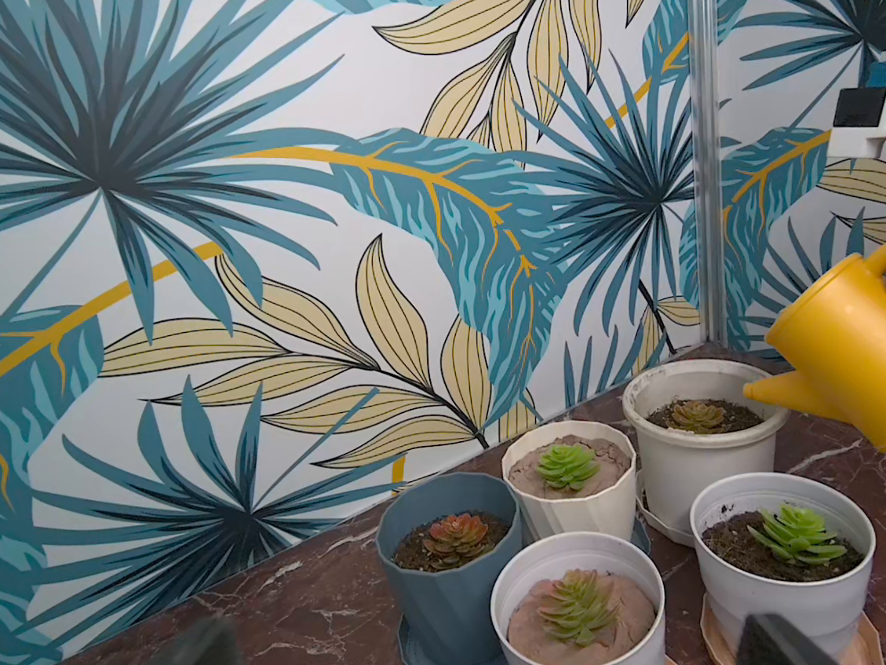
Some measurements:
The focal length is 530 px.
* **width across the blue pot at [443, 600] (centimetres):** 12
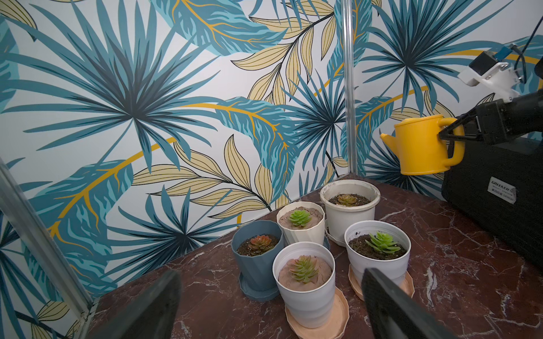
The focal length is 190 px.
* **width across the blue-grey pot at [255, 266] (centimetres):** 11
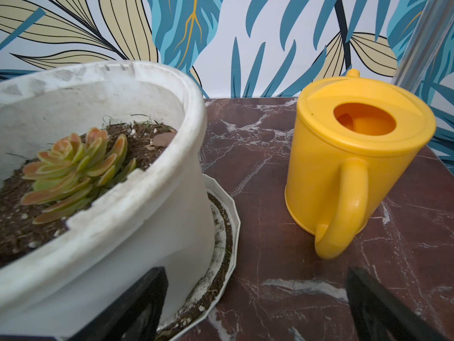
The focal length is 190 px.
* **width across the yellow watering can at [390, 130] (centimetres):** 9
